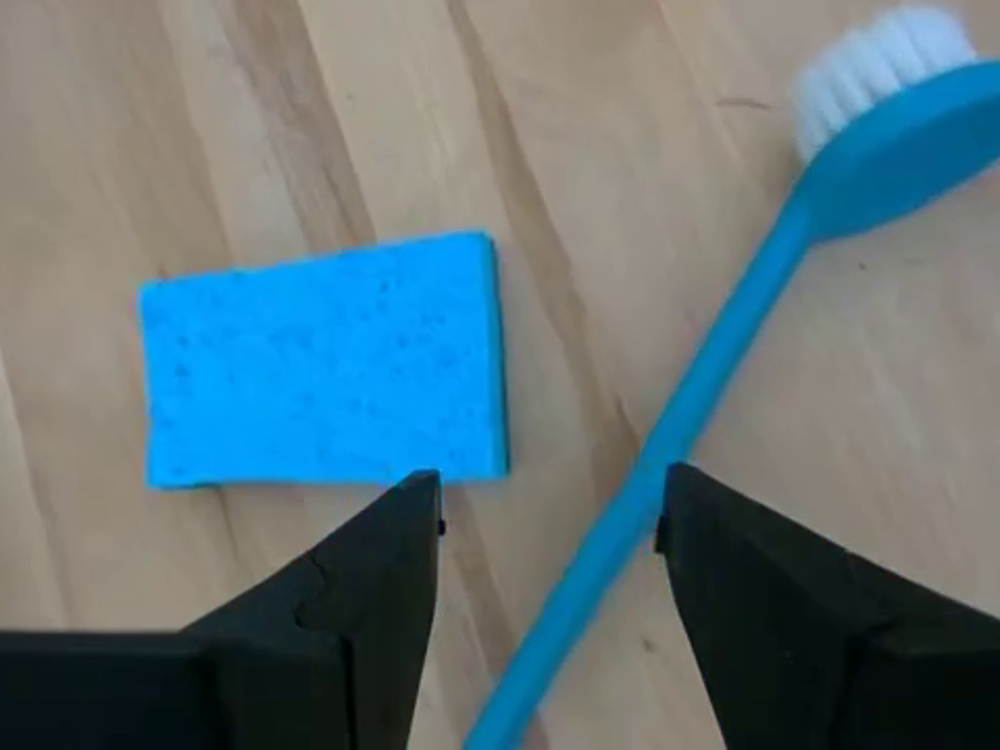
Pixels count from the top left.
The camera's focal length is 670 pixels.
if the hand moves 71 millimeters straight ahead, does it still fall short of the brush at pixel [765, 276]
Nope
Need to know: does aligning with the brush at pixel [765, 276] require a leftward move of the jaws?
Nope
